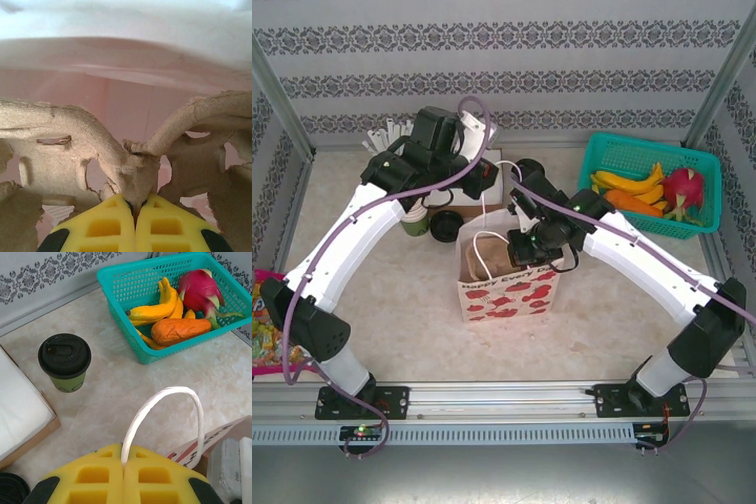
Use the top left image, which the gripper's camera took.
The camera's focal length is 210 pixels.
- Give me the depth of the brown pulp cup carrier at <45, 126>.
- 7.9 cm
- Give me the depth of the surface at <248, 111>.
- 7.8 cm
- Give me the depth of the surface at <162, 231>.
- 7.0 cm
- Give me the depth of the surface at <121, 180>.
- 8.0 cm
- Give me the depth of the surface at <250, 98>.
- 7.3 cm
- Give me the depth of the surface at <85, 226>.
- 6.6 cm
